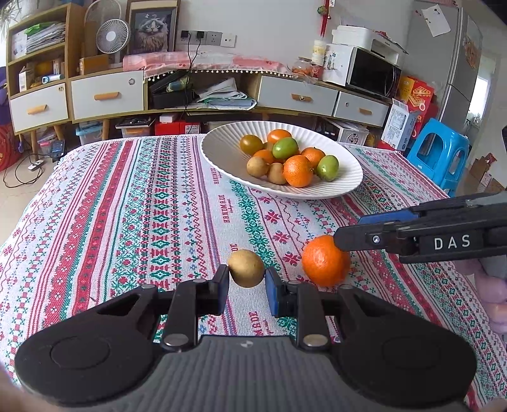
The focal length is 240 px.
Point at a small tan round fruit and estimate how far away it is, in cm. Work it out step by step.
Position in the image: (245, 265)
Endpoints: (240, 249), (252, 286)
Apparent size = √((252 - 240)² + (286 - 249)²) = 39 px
Real size ≈ 2.6 cm
Depth = focal length · real size / apparent size = 240 · 2.6 / 39 = 16.0 cm
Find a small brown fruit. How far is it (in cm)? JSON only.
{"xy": [275, 173], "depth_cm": 27.6}
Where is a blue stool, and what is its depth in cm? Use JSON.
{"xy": [442, 163], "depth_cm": 101.7}
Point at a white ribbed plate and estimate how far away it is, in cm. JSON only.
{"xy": [221, 149], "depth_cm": 29.7}
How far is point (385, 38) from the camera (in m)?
0.894
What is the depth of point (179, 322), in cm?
7.0
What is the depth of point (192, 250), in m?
0.204
